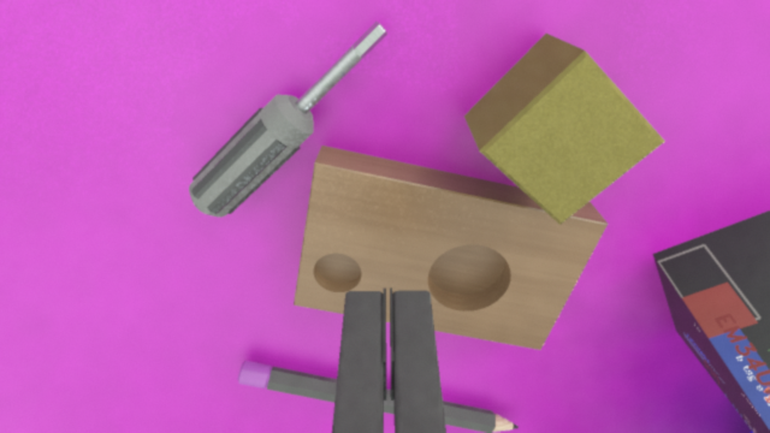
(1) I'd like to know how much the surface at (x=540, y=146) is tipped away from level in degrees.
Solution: 0 degrees
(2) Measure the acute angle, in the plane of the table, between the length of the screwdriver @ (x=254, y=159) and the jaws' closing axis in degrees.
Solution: 42 degrees
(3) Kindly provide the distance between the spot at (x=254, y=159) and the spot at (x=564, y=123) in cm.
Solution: 9.1 centimeters
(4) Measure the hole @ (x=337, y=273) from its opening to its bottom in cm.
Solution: 0.6 centimeters
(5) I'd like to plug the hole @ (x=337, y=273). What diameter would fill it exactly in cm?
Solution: 1.7 centimeters
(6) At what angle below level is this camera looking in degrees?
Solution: 61 degrees
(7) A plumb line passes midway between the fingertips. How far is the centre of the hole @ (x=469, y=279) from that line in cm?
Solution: 3.0 centimeters
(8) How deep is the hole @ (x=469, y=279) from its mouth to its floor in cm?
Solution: 1.0 centimeters
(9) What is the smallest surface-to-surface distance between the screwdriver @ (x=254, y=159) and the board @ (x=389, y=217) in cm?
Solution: 0.6 centimeters
